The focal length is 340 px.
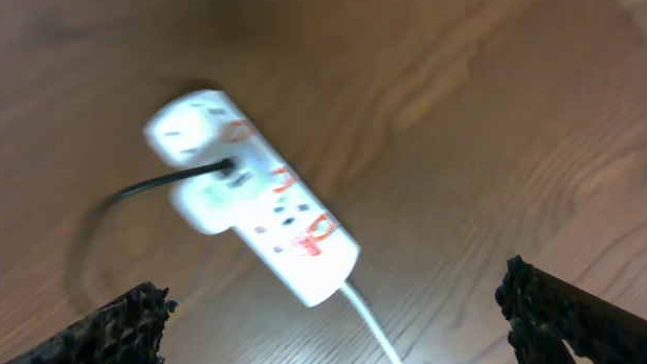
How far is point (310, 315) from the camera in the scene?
1.027 ft

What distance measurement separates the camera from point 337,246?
0.956 ft

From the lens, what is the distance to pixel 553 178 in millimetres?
349

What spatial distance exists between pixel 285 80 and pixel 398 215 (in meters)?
0.168

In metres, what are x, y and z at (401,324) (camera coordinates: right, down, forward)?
(0.074, 0.136, 0.323)

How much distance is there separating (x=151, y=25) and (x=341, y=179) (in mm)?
227

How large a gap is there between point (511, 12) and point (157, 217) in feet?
1.327

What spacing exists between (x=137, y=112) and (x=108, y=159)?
49 mm

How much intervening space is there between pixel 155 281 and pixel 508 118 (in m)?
0.373

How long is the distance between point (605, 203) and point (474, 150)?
155 millimetres

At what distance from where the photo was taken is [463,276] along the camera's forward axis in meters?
0.333

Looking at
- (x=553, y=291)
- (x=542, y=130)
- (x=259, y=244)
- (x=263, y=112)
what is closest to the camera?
(x=553, y=291)

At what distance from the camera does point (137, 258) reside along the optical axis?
297 millimetres

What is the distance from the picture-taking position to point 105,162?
29.7 centimetres

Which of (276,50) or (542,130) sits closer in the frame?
(276,50)

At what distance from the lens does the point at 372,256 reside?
32.2 cm

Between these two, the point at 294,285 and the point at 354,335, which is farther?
the point at 354,335

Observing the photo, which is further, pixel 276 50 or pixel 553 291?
pixel 276 50

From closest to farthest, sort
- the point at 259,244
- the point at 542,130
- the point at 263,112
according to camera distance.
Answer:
the point at 259,244 < the point at 263,112 < the point at 542,130

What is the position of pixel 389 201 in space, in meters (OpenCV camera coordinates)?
(0.064, 0.019, 0.327)

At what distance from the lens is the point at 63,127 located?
0.294m

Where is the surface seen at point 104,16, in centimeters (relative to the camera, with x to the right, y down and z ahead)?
(-20.0, -15.1, 30.3)

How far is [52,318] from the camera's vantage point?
0.287 metres
